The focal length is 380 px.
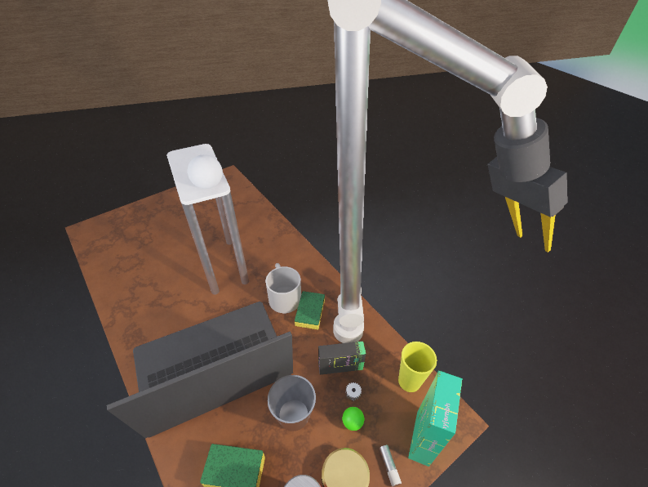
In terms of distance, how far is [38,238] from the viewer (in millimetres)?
2334

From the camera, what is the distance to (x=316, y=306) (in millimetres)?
920

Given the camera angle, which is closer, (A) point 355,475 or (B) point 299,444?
(A) point 355,475

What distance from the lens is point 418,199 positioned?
2.634 metres

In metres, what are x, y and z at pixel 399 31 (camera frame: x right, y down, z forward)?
(0.083, -0.232, 0.415)

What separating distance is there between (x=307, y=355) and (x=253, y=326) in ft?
0.481

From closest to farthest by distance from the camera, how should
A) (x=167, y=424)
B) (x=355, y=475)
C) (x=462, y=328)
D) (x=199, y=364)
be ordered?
(x=355, y=475), (x=167, y=424), (x=199, y=364), (x=462, y=328)

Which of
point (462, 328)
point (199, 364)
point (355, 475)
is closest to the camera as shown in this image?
point (355, 475)

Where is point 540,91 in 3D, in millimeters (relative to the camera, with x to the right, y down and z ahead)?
(264, -185, 462)

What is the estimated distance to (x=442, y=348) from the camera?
6.067 feet

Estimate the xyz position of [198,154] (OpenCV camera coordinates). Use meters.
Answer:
(-0.284, -0.202, 0.857)

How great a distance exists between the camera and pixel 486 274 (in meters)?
2.178

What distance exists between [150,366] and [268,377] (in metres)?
0.268

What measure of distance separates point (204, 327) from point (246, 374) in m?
0.228

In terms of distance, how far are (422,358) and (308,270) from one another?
15.09 inches

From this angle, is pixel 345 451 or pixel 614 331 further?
pixel 614 331

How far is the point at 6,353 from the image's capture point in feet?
5.916

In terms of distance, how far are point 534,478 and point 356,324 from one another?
1.228 metres

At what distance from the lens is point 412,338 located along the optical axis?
188.4cm

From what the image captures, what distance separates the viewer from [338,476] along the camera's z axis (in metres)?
0.663

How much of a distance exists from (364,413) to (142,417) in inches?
16.39

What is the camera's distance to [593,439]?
157.2 cm
